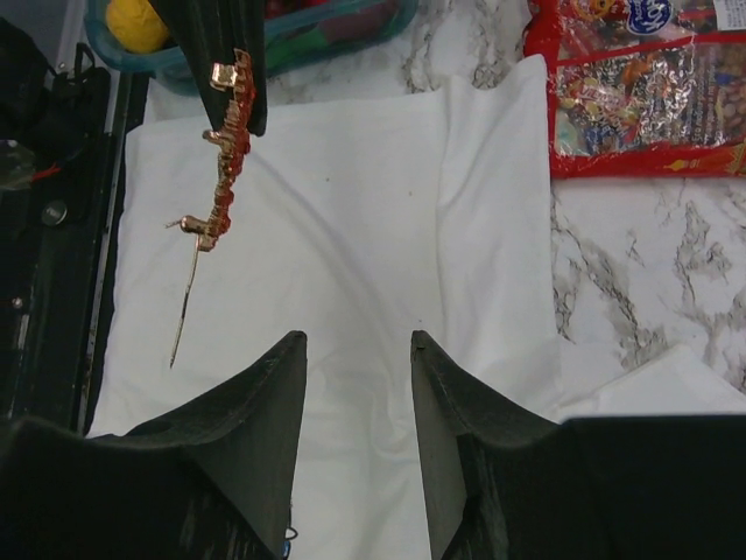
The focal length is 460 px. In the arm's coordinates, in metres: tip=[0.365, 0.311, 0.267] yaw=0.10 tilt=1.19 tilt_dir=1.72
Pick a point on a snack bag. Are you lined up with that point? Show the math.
Snack bag: pixel (646, 90)
Going straight down, the gripper lands at: (405, 397)
Offset right in the image ≈ 0.214 m
Offset up in the image ≈ 0.244 m
Image right, in the arm's axes = (cos(yaw), sin(yaw)) = (cos(0.10), sin(0.10)) = (0.995, 0.100)
Image up, in the arm's axes = (-sin(yaw), cos(yaw)) = (-0.100, 0.995)
Move = offset right * image right + offset up * image up = 0.214 * (0.995, 0.100) + 0.244 * (-0.100, 0.995) = (0.189, 0.264) m
Target = tip + move = (0.365, 0.311) + (0.189, 0.264) = (0.554, 0.575) m
Distance to move = sqrt(0.189^2 + 0.264^2) = 0.325 m
Lined up (within 0.02 m)? 0.325 >= 0.02, so no
